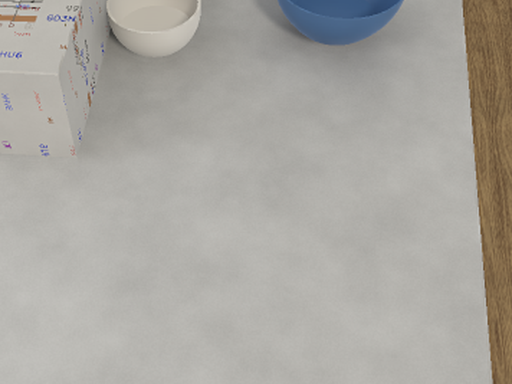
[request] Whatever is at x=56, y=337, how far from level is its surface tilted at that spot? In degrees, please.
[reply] 0 deg.
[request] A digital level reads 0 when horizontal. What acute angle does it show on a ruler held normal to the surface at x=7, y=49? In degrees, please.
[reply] 90 deg.
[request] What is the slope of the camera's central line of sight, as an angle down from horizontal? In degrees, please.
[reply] 52 deg.
